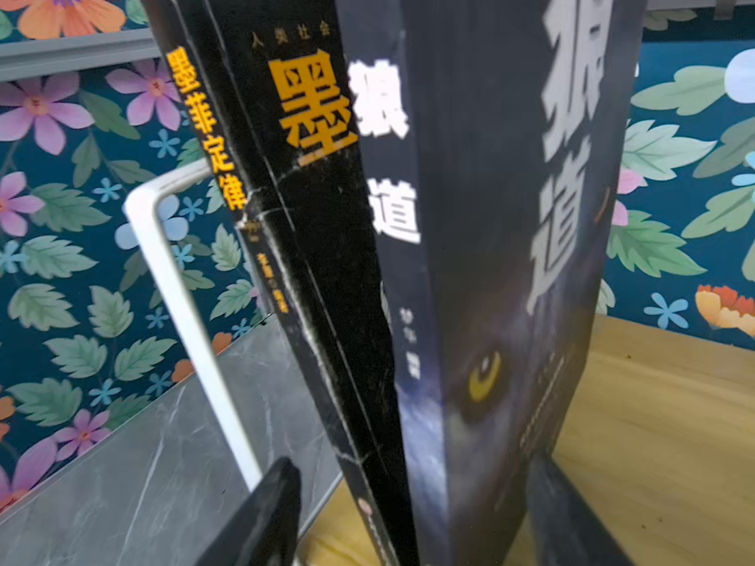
How far is the orange-lettered book seen at (299, 198) laterally from where the fingertips are? (Unit: cm) Roughly is fine. Answer in JSON. Use signs: + is right. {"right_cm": -3}
I'm teleoperating. How do I nudge the gripper in its own frame to get to the wolf-cover book seen at (495, 164)? (Unit: cm) Roughly is fine. Answer in JSON. Positive means right and down and forward. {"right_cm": 2, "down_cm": -6, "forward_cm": 3}
I want to point straight at the orange-lettered book seen at (299, 198). In my camera view, up or down? Answer in JSON. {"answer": "up"}
how far do I still have to push forward to be even with the orange-lettered book seen at (299, 198)
(Unit: cm) Roughly is fine. Answer in JSON. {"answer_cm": 5}
